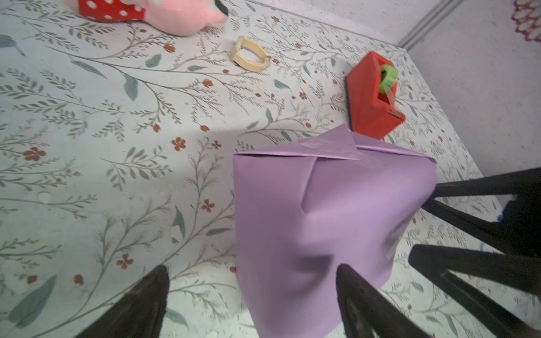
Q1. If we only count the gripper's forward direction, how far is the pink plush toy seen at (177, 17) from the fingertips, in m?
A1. 0.242 metres.

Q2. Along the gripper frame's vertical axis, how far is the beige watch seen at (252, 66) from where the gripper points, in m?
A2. For the arm to point straight at the beige watch seen at (252, 66), its up/down shift in gripper coordinates is 0.087 metres up.

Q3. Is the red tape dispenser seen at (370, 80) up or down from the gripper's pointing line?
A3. To aim directly at the red tape dispenser seen at (370, 80), the end effector must shift, in its own frame, up.

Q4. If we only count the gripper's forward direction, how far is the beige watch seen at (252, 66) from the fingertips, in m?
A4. 0.282 metres.

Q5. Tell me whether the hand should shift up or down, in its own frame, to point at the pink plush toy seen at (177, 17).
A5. For pointing at the pink plush toy seen at (177, 17), the required vertical shift in the gripper frame is up.

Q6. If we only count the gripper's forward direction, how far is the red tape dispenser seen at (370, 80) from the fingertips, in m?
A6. 0.308 metres.

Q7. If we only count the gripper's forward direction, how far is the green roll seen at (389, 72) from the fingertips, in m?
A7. 0.304 metres.

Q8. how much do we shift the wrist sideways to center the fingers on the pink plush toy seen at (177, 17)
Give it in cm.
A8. 9.6 centimetres left to line up with the pink plush toy seen at (177, 17).

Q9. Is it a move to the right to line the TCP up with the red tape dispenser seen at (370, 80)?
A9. yes

